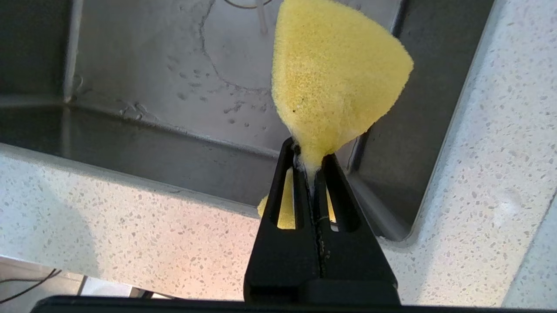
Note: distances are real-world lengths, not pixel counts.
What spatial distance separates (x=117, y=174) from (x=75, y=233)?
0.216 feet

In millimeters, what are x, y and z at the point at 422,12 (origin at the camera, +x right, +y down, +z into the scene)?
(178, -183, 346)

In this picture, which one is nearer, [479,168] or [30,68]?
[479,168]

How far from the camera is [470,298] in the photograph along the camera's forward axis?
0.27 meters

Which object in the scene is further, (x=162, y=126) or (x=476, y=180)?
(x=162, y=126)

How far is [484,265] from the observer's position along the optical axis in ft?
0.88

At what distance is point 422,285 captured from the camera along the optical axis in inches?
10.63

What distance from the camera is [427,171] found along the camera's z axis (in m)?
0.27

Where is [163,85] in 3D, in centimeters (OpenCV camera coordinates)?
(-18.3, -11.3, 43.3)

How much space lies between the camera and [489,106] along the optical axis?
0.820ft

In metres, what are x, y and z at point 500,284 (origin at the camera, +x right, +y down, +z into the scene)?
(0.216, 0.124, 0.271)

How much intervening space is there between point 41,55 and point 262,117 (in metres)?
0.32

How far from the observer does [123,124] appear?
420 mm

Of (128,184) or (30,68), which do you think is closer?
(128,184)

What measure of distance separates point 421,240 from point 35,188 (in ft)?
1.18

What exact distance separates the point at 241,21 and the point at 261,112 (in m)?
0.14

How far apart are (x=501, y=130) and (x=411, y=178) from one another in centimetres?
9.0

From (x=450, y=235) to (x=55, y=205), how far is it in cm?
36.8

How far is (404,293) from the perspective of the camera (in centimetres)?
27.0

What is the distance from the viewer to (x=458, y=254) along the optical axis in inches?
10.48

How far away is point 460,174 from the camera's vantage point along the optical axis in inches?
10.14
